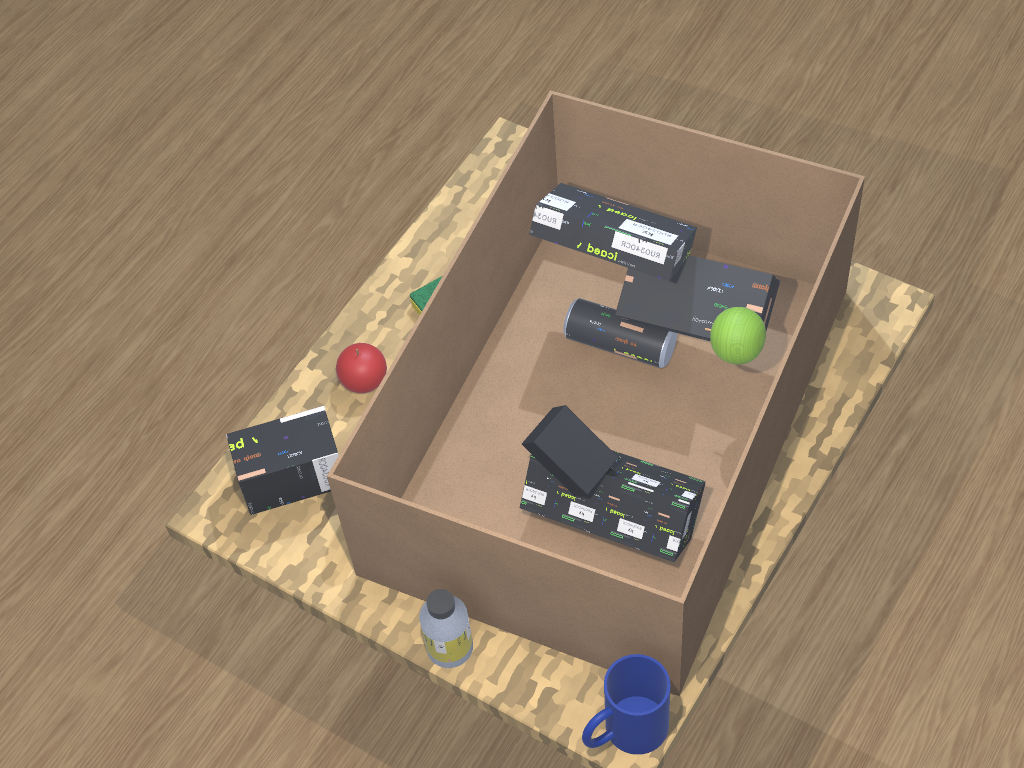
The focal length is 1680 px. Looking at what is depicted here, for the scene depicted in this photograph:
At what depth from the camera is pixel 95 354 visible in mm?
3341

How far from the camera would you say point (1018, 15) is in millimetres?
3717

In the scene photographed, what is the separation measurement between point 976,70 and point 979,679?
144.1 centimetres

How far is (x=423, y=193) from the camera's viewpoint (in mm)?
3529

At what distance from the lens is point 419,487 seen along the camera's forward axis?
2007 millimetres

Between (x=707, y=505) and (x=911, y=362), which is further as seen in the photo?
(x=911, y=362)

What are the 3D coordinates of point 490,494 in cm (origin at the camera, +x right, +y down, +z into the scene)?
(-2.6, 13.2, 199.5)

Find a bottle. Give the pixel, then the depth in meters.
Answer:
(446,629), 1.806 meters

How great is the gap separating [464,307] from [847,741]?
1.205 m

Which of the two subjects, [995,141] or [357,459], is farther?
[995,141]

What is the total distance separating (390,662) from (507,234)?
1.099m

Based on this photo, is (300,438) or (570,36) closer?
(300,438)

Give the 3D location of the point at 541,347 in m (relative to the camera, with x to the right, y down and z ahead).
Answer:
(0.037, -0.046, 2.114)

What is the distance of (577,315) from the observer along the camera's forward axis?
6.808 feet

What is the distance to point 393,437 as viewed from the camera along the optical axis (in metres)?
1.909

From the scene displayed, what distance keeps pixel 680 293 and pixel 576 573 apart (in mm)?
443

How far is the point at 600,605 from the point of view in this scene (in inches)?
68.43

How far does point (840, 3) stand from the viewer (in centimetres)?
377.4
